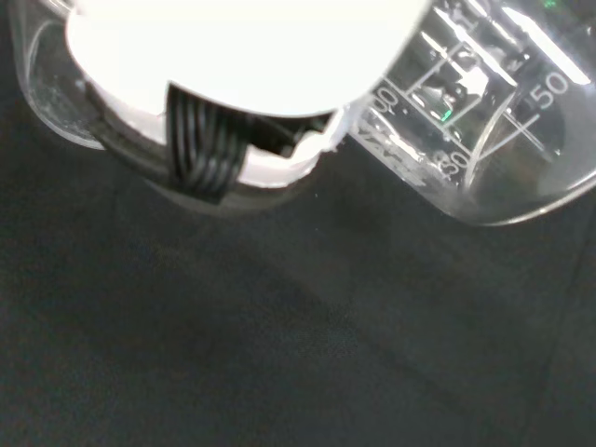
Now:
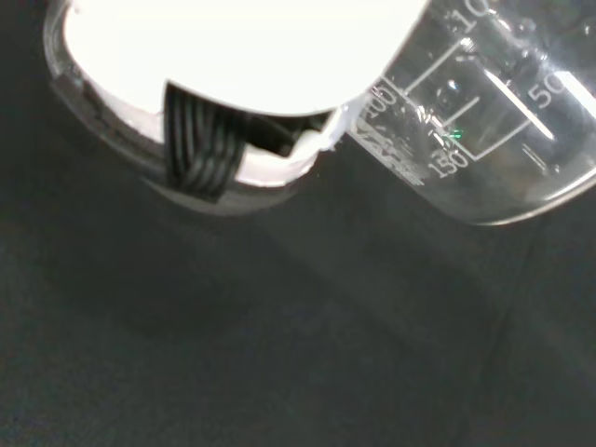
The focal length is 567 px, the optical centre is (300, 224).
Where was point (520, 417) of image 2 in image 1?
out of view
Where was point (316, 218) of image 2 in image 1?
[316, 245]
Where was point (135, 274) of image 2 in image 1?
[113, 306]
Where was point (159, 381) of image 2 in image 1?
[140, 424]
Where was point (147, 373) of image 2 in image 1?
[126, 416]
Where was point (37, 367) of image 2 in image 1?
[4, 406]
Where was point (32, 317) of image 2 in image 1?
out of view
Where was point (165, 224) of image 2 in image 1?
[146, 253]
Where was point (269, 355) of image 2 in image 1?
[267, 396]
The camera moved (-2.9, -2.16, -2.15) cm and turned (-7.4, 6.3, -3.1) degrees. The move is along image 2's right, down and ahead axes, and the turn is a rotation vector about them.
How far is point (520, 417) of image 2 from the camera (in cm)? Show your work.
Match in image 1: out of view, so can't triangulate
Estimated depth: about 35.1 cm
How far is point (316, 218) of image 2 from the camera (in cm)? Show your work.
Match in image 1: (316, 245)
Lens distortion: small
Without the rotation = (316, 245) rotated by (7.4, -6.3, 3.1) degrees = (254, 171)
Shift in x = 254 - 316 = -62 px
Pixels from centre = 254 - 300 = -46 px
Depth = (focal length * move right - pixels from centre * move ahead) / shift = (567 * (-2.9) - (-46) * (-2.15)) / (-62) = (-1644.3 - 98.9) / (-62) = -1743.2 / (-62) = 28.1 cm
